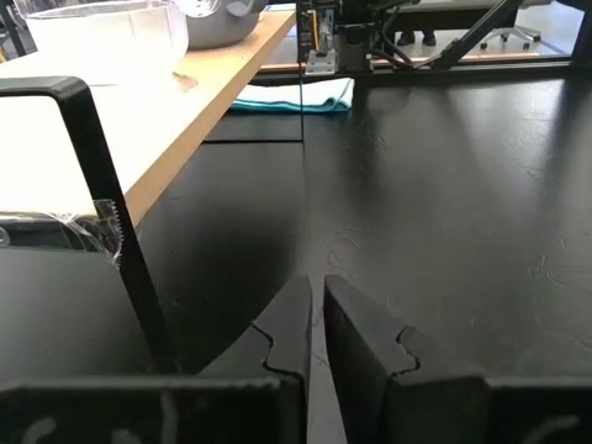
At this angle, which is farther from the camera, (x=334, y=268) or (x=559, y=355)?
(x=334, y=268)

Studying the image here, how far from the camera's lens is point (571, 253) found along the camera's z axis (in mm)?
314

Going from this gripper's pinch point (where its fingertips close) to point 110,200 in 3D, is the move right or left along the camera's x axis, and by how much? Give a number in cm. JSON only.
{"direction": "left", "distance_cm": 5.5}

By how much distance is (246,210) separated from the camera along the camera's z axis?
0.393 m

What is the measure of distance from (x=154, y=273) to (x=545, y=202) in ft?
1.156

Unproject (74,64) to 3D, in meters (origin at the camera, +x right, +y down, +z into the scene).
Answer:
(-0.099, -0.070, 0.174)

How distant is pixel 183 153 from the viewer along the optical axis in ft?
0.528

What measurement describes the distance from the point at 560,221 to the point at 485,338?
0.527 feet

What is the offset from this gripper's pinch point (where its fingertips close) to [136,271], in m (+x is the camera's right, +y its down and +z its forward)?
(-0.055, -0.005, 0.010)

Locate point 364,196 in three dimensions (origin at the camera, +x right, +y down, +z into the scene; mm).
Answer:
(67, -25, 399)

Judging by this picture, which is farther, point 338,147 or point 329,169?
point 338,147

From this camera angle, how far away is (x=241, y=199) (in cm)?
41.1

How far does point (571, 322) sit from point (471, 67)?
592mm

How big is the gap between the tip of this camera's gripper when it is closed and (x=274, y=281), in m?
0.199

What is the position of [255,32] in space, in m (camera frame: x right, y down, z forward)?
(-0.035, -0.166, 0.349)

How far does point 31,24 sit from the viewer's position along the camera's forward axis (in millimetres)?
169

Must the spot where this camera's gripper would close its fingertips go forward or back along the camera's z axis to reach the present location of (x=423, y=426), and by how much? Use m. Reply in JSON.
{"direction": "back", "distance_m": 0.060}

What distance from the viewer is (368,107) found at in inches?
24.07

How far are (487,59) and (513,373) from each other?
687 mm

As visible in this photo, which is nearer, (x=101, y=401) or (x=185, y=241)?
(x=101, y=401)

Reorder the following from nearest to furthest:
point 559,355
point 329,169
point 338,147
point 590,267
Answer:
point 559,355, point 590,267, point 329,169, point 338,147

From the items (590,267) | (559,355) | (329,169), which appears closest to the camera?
(559,355)

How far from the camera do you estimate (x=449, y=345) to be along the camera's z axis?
0.250 m

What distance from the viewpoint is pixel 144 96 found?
0.190m

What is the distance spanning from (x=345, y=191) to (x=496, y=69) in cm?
48.0

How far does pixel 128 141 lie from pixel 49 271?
0.801ft

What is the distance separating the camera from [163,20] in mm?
172
